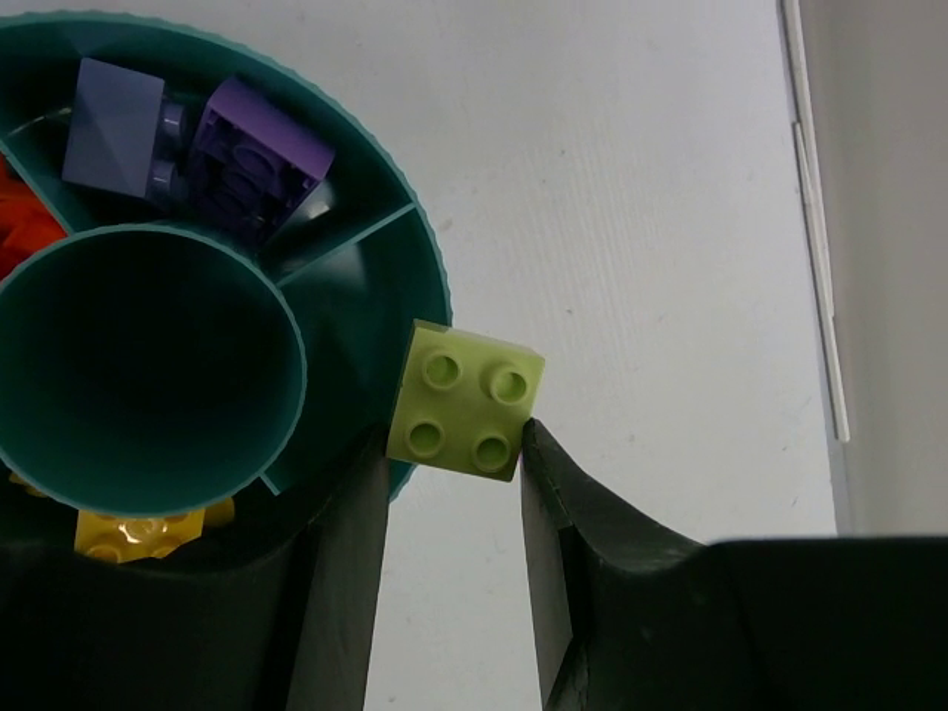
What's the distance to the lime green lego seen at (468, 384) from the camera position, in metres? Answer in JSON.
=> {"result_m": 0.136}
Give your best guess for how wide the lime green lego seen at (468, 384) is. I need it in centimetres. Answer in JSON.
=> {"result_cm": 3.1}
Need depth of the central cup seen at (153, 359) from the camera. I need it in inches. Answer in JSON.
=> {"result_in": 7.3}
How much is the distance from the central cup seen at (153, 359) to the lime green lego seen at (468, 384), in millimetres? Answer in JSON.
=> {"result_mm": 114}
